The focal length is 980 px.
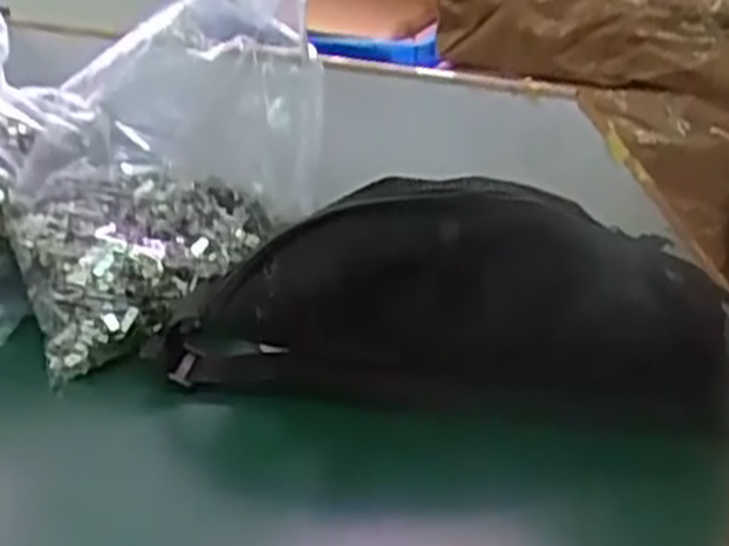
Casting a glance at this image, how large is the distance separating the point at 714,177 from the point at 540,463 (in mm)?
803

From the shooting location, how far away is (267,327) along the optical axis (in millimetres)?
513

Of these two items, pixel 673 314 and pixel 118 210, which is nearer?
pixel 673 314

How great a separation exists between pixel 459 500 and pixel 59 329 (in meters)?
0.24

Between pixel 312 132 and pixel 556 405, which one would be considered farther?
pixel 312 132

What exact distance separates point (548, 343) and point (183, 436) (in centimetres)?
20.3

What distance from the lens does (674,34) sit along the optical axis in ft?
4.06

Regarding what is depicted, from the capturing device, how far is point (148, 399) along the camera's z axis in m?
0.53

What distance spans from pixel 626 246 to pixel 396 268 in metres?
0.13

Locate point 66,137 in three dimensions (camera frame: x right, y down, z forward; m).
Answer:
(-0.185, -0.084, 0.616)

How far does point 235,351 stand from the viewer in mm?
548

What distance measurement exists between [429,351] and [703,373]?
162 mm

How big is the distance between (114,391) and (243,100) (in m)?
0.22

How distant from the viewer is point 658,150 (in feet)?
3.89

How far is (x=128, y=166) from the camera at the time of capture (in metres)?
0.61

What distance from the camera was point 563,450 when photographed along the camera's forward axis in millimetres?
540

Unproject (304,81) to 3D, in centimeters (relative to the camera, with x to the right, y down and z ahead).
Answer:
(-3.8, -12.0, 61.2)

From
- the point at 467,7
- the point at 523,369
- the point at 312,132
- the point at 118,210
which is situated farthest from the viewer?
the point at 467,7

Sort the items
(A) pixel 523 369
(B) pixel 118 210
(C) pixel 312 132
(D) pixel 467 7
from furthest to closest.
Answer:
(D) pixel 467 7 → (C) pixel 312 132 → (B) pixel 118 210 → (A) pixel 523 369

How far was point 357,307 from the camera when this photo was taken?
50.3 cm

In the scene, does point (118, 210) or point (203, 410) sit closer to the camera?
point (203, 410)

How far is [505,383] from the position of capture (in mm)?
519

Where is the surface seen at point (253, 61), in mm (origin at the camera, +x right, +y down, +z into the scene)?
(-73, -139, 643)
